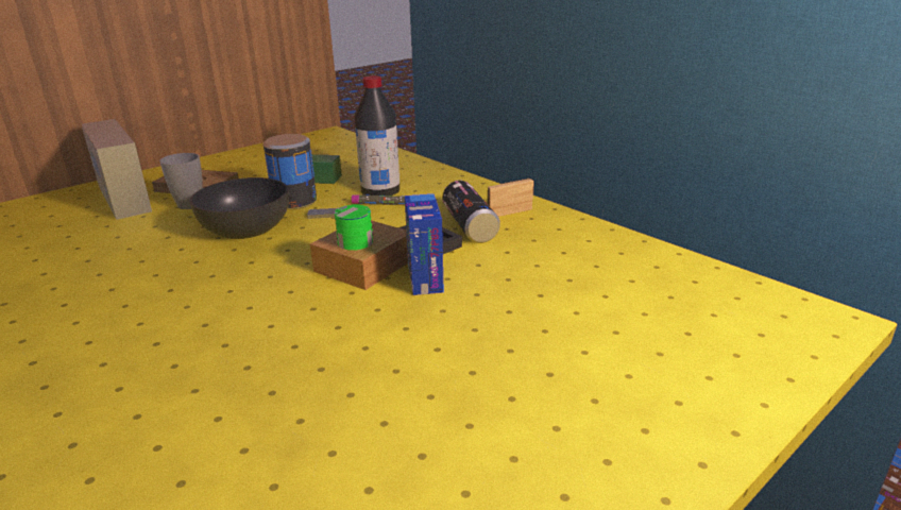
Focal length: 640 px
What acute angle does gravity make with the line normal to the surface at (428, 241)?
90 deg.
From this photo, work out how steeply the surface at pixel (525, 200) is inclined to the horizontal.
90 deg.
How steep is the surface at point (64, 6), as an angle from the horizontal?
90 deg.
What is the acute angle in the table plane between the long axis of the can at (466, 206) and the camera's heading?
15 deg.
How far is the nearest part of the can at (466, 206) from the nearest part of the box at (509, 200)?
1 cm.
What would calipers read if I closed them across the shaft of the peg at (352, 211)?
5 cm.
